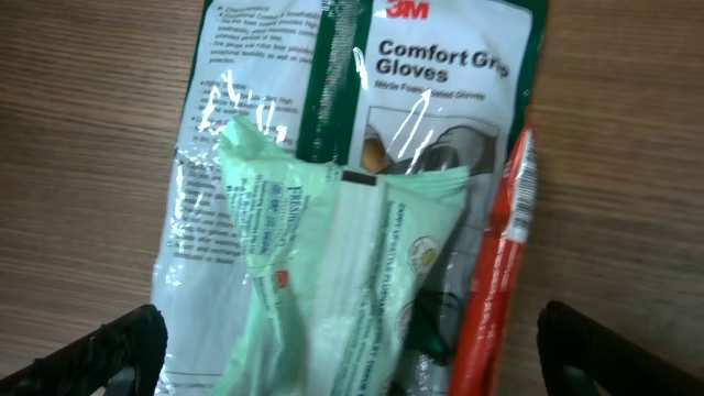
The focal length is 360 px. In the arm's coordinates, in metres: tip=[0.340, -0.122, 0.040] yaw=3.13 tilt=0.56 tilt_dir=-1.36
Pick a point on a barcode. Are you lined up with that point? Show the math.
Barcode: pixel (524, 193)
Spot straight below the gripper: (351, 320)
Gap right in the picture ≈ 0.050 m
Gap up in the picture ≈ 0.037 m
Picture right, in the arm's axes = (cos(yaw), sin(yaw)) = (cos(3.13), sin(3.13)) = (-1.000, 0.012)
Picture up, in the arm's axes = (-sin(yaw), cos(yaw)) = (-0.012, -1.000)
Move = gap right × picture right + gap up × picture up = 0.050 × (-1.000, 0.012) + 0.037 × (-0.012, -1.000) = (-0.050, -0.036) m
New position = tip + move = (0.340, -0.122) + (-0.050, -0.036) = (0.290, -0.158) m
Distance to move = √((-0.050)² + (-0.036)²) = 0.062 m
Lined up (within 0.02 m)? 0.062 ≥ 0.02, so no
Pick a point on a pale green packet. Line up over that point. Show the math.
Pale green packet: pixel (343, 229)
Spot straight below the gripper: (351, 320)
Gap right in the picture ≈ -0.002 m
Gap up in the picture ≈ 0.026 m
Picture right, in the arm's axes = (cos(yaw), sin(yaw)) = (cos(3.13), sin(3.13)) = (-1.000, 0.012)
Picture up, in the arm's axes = (-sin(yaw), cos(yaw)) = (-0.012, -1.000)
Move = gap right × picture right + gap up × picture up = -0.002 × (-1.000, 0.012) + 0.026 × (-0.012, -1.000) = (0.002, -0.026) m
New position = tip + move = (0.340, -0.122) + (0.002, -0.026) = (0.342, -0.148) m
Distance to move = √(0.002² + (-0.026)²) = 0.026 m
Lined up before the move (within 0.02 m)? 0.026 ≥ 0.02, so no
